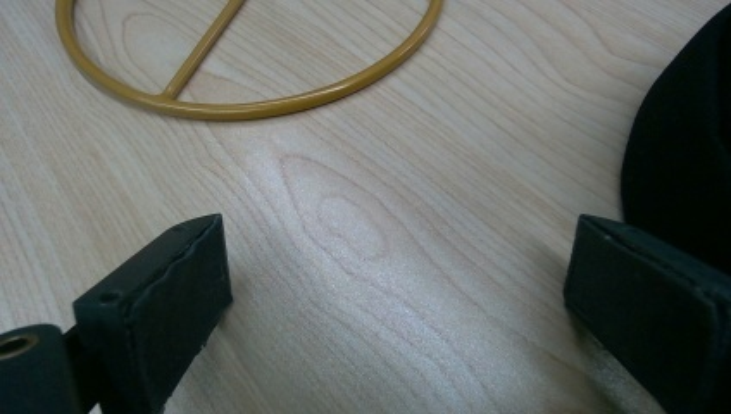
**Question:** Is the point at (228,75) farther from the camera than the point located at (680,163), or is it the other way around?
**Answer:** The point at (228,75)

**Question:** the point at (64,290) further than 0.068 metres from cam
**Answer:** Yes

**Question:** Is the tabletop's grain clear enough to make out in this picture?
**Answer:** Yes, the grain is visible.

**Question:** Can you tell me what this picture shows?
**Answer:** A gripper's two dark fingers are open over a light wood-grain surface, with part of a mustard-yellow ring at the top and a black object at the right edge.

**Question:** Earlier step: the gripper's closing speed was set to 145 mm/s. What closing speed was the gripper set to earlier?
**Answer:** The gripper's closing speed was set to 145 mm/s.

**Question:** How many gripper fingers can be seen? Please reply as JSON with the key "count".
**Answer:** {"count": 2}

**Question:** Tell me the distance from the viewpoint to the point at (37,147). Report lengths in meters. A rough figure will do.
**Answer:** 0.12 metres

